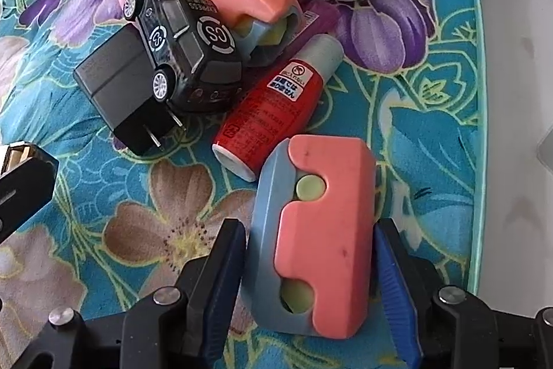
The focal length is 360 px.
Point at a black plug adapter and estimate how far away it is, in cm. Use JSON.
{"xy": [120, 92], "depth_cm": 13.9}
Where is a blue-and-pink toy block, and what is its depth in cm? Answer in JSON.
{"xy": [324, 232], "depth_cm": 11.0}
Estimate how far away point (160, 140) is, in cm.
15.6
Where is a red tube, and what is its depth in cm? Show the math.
Position in the image: (277, 103)
Endpoints: (258, 80), (305, 127)
Size in pixels = sqrt((305 - 258)^2 + (127 - 80)^2) = 66 px
Real size: about 2.8 cm
Distance from the camera = focal length * real size / size in pixels = 360 * 2.8 / 66 = 15.3 cm
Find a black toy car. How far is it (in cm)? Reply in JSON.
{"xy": [184, 45], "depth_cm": 12.4}
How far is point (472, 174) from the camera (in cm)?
13.4
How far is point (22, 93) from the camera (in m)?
0.185
